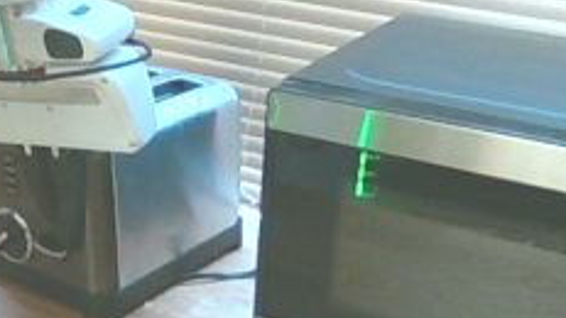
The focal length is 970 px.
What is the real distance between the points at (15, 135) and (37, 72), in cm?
7.3
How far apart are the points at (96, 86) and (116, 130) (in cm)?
3.6
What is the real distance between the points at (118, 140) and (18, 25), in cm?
11.3
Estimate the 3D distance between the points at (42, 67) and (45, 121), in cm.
4.6
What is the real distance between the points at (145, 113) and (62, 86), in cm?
7.0
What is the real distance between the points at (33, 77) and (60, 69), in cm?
2.9
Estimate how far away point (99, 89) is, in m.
0.734
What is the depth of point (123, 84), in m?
0.713
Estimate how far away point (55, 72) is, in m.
0.727
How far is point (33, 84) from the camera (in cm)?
76.1
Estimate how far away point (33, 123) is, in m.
0.780
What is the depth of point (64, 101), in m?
0.753
